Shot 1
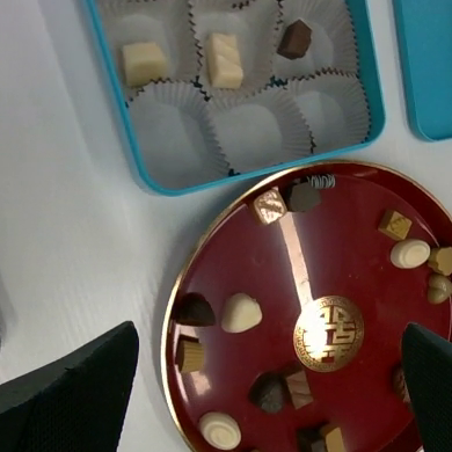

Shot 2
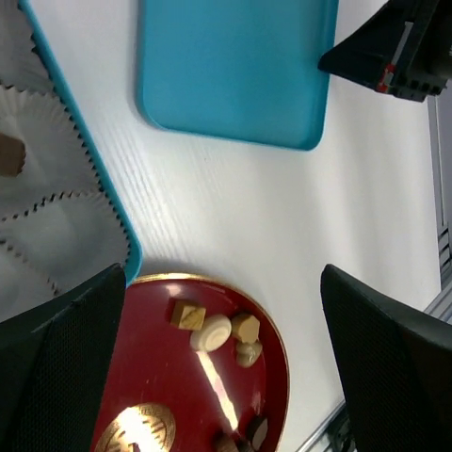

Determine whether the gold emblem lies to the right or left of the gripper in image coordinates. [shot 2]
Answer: Left.
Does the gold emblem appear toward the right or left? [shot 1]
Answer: Right.
